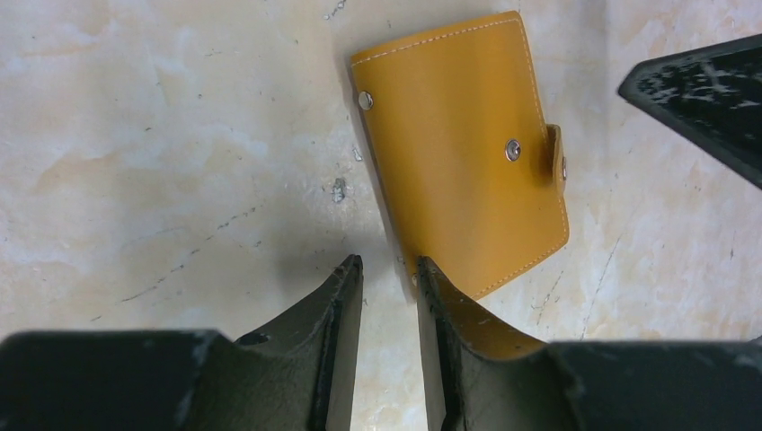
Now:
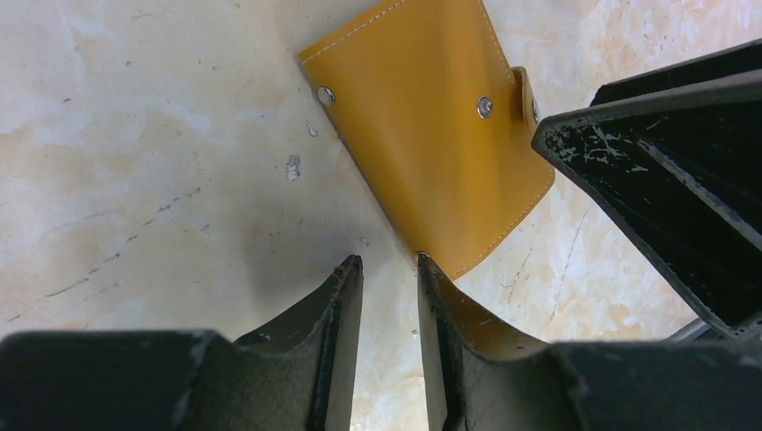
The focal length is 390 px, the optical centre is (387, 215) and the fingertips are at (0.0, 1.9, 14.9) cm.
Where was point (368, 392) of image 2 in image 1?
[398, 403]
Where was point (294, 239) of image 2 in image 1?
[336, 256]
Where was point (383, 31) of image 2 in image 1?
[427, 54]
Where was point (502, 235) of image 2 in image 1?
[534, 262]
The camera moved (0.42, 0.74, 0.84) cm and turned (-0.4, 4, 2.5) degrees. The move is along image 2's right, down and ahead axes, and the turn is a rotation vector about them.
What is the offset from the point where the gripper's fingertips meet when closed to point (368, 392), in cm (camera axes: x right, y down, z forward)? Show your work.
Same point in image 1: (398, 403)
Lens distortion: small
With the camera's turn undone = (398, 403) rotated by (0.4, -4, -2.5) degrees = (379, 400)
Parallax in x = 379 - 368 = 11 px
Pixels from centre = 379 - 387 = -8 px
Depth = (focal length · move right - pixels from centre · move ahead) / parallax = (390 · 0.42 - (-8) · 0.84) / 11 = (163.8 - (-6.72)) / 11 = 170.52 / 11 = 15.5 cm
Right of the camera = (x - centre x) · depth / focal length = (368 - 387) · 15.5 / 390 = -0.8 cm
Down from the camera = (y - centre y) · depth / focal length = (392 - 215) · 15.5 / 390 = 7.0 cm
From the fingertips = (right, down, depth) - fingertips = (-0.8, 7.0, 15.5) - (0.0, 1.9, 14.9) = (-0.8, 5.1, 0.6) cm
Is that point where the fingertips would close? no
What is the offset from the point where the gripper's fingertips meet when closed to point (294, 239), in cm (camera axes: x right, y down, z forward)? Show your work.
Same point in image 1: (336, 256)
Lens distortion: small
With the camera's turn undone = (336, 256) rotated by (0.4, -4, -2.5) degrees = (310, 257)
Parallax in y = 257 - 239 = 18 px
Pixels from centre = 257 - 215 = 42 px
Depth = (focal length · move down - pixels from centre · move ahead) / parallax = (390 · 0.74 - 42 · 0.84) / 18 = (288.6 - 35.28) / 18 = 253.32 / 18 = 14.1 cm
Right of the camera = (x - centre x) · depth / focal length = (294 - 387) · 14.1 / 390 = -3.4 cm
Down from the camera = (y - centre y) · depth / focal length = (239 - 215) · 14.1 / 390 = 0.9 cm
From the fingertips = (right, down, depth) - fingertips = (-3.4, 0.9, 14.1) - (0.0, 1.9, 14.9) = (-3.4, -1.0, -0.8) cm
Is that point where the fingertips would close? maybe
